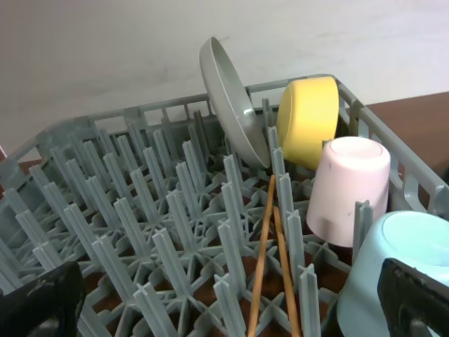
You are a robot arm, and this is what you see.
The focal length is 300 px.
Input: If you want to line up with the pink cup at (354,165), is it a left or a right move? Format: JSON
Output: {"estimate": "right"}
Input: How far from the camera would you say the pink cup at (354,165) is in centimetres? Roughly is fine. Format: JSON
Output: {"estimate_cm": 25}
